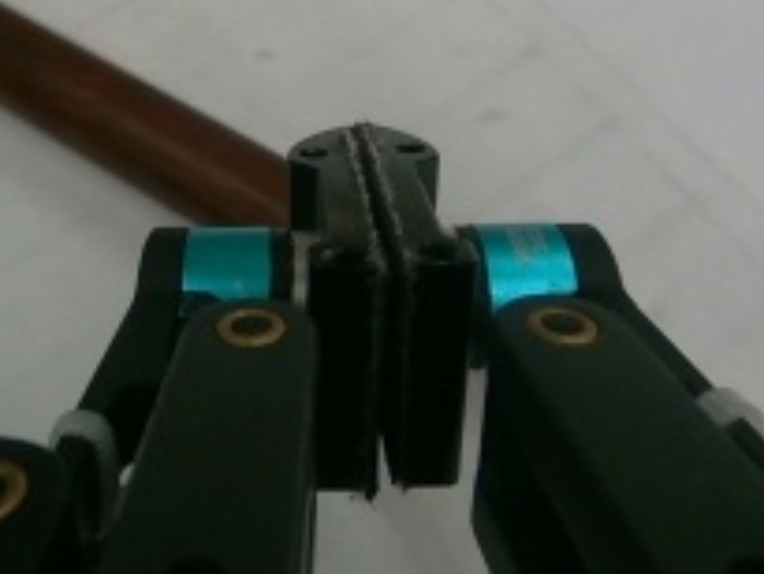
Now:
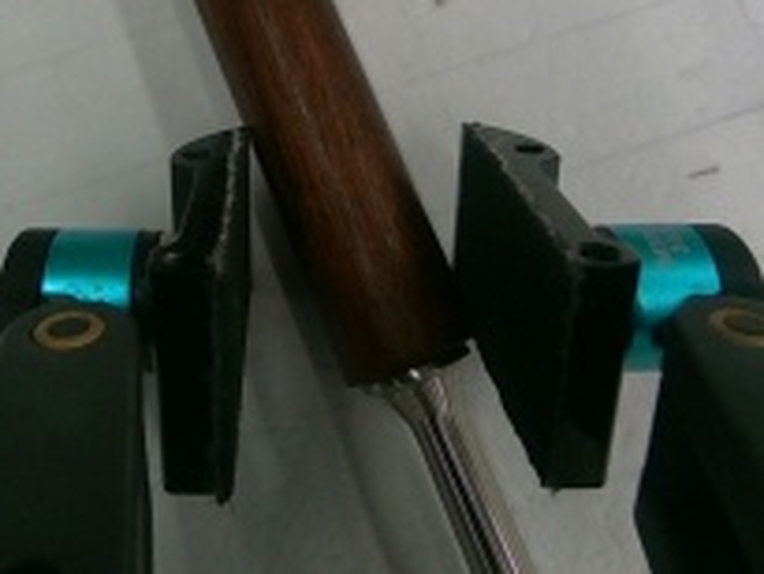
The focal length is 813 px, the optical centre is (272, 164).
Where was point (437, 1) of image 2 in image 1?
[264, 55]
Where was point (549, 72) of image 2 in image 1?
[358, 80]
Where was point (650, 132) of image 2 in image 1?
[443, 100]
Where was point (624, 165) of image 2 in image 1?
[429, 129]
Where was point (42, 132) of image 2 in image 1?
out of view
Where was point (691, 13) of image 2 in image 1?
[451, 11]
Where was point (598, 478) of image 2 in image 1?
on the gripper
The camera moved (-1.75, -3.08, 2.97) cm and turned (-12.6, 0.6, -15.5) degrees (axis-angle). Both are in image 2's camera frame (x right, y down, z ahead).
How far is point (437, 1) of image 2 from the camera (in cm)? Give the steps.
Match in image 1: (264, 55)
Lens distortion: small
Without the rotation = (264, 55) rotated by (12.6, -0.6, 15.5) degrees = (311, -133)
Parallax in y = -133 - 1 = -134 px
Pixels from centre = -133 - 164 = -297 px
Depth = (focal length × move down - pixels from centre × move ahead) / parallax = (813 × (-3.08) - (-297) × 2.97) / (-134) = (-2504.04 - (-882.09)) / (-134) = -1621.95 / (-134) = 12.1 cm
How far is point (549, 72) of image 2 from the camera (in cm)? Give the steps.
Match in image 1: (358, 80)
Lens distortion: small
Without the rotation = (358, 80) rotated by (12.6, -0.6, 15.5) degrees = (398, -79)
Parallax in x = 398 - 549 = -151 px
Pixels from centre = 398 - 272 = 126 px
Depth = (focal length × move right - pixels from centre × move ahead) / parallax = (813 × (-1.75) - 126 × 2.97) / (-151) = (-1422.75 - 374.22) / (-151) = -1796.97 / (-151) = 11.9 cm
